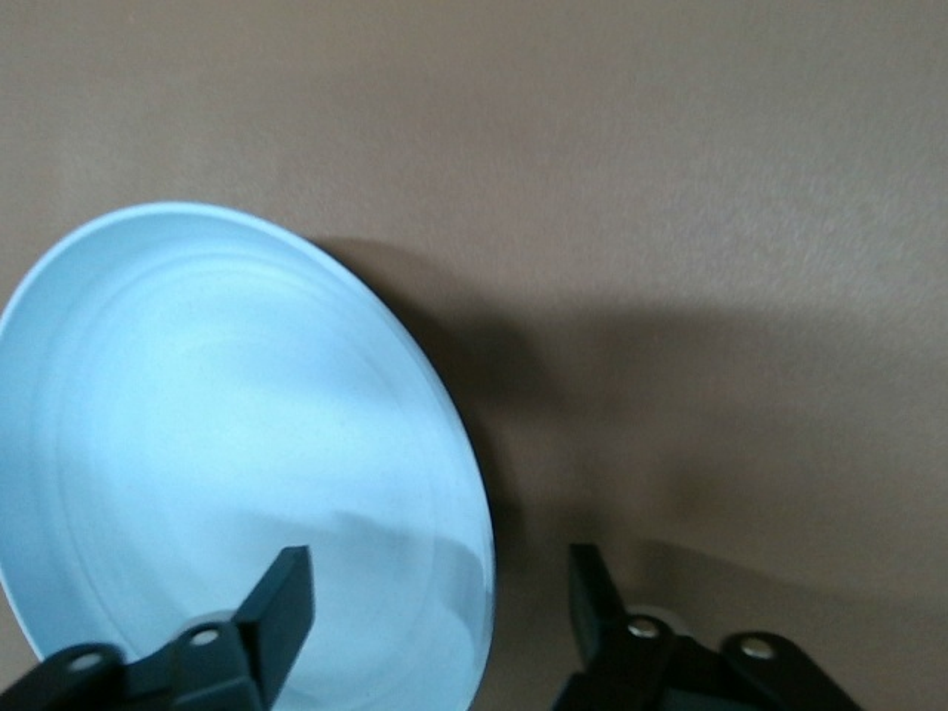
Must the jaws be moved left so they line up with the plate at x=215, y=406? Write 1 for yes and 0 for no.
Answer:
1
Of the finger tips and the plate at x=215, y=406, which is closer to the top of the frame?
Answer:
the plate at x=215, y=406
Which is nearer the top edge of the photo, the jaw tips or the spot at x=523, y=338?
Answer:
the spot at x=523, y=338
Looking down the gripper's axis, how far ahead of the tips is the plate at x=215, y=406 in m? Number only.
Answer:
0.042
